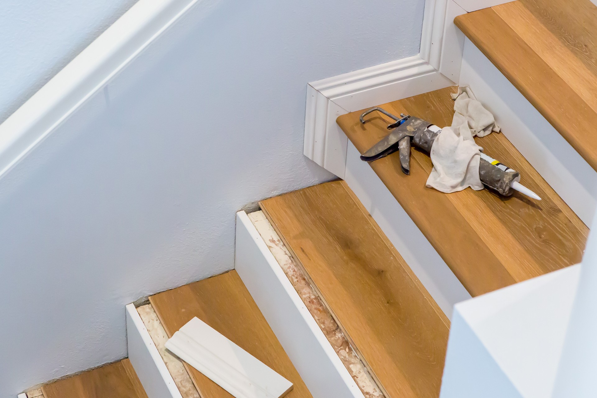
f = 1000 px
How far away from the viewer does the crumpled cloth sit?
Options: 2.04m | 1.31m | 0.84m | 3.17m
2.04m
